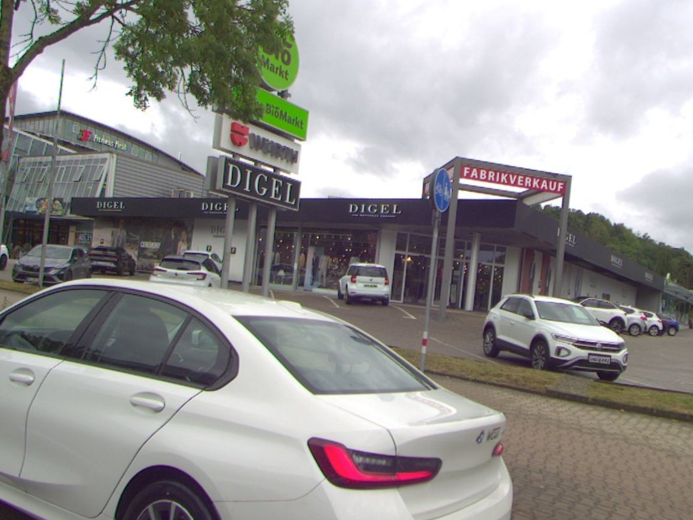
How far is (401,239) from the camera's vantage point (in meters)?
35.8

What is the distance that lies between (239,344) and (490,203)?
2339cm

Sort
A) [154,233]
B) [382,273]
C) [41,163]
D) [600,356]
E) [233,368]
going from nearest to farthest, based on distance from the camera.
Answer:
[233,368] < [600,356] < [382,273] < [154,233] < [41,163]

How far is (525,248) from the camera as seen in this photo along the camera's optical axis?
101 ft

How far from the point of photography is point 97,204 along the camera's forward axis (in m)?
41.3

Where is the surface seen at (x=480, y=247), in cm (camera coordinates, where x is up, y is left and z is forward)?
(63, -695, 3265)

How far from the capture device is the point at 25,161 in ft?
176

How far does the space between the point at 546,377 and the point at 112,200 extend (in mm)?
41177

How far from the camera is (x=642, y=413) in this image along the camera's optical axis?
981 centimetres

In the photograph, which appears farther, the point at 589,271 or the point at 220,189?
the point at 589,271

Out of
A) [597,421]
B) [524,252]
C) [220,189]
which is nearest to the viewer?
[597,421]

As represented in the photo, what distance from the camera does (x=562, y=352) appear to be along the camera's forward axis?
39.5 ft

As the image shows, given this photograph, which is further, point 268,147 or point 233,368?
point 268,147

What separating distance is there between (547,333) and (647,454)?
5.38 m

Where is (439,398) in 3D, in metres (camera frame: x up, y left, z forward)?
(-0.65, -0.46, 3.09)

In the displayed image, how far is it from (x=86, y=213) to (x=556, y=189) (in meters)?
30.6

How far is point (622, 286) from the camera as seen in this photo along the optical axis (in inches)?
1877

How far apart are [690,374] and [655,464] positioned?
11795mm

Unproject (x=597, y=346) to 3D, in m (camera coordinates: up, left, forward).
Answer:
(-1.63, -4.91, 12.09)

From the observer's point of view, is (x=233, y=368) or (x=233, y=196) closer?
(x=233, y=368)

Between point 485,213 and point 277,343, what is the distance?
23.5 meters

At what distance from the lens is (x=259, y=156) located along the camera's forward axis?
1790 cm

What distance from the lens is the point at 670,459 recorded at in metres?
7.12
